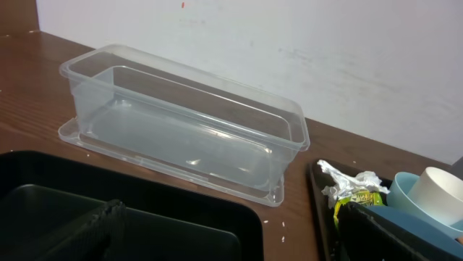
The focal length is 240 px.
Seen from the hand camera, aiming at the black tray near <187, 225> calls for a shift down.
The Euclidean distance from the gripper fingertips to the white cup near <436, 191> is 0.378 m.
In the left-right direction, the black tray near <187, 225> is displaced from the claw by 0.052 m to the left.
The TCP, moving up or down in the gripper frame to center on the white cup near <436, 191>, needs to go 0.151 m down.
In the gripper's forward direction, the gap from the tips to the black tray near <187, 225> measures 0.119 m.
